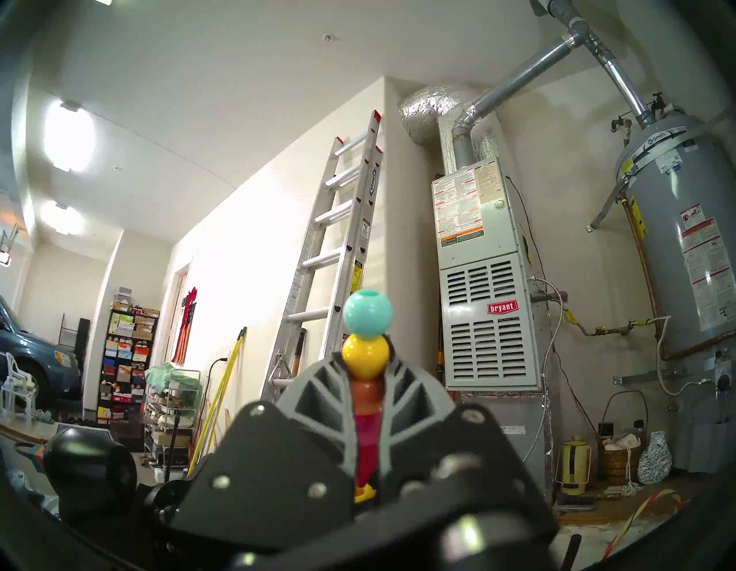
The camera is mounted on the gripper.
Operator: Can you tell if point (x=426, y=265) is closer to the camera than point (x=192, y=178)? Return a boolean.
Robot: true
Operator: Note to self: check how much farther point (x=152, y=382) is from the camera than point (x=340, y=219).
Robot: Around 0.91m, I think.
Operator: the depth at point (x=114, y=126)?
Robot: I'd estimate 2.26m.
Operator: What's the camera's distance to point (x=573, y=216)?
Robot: 1.59m.
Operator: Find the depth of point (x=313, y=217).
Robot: It's about 1.67m away.
